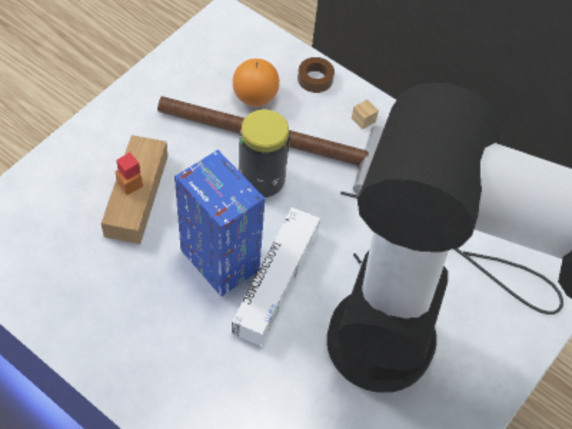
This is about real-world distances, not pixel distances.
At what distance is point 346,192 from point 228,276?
24.1cm

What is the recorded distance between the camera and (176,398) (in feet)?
3.429

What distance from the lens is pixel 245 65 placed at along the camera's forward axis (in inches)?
49.89

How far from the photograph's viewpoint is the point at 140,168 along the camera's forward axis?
118.6 centimetres

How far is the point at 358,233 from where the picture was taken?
119.4cm

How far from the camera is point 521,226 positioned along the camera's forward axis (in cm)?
76.2

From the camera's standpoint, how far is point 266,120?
3.729ft

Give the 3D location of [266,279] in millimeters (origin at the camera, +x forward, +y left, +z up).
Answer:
(1103, 25, -85)

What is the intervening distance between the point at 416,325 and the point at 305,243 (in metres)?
0.235

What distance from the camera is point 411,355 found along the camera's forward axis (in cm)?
97.3

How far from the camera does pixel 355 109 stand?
1.283 metres

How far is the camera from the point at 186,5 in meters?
2.349

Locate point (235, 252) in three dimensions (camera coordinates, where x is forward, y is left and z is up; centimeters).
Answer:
(105.4, 6.3, -4.7)

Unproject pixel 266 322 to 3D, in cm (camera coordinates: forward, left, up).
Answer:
(106.9, 2.5, -13.7)
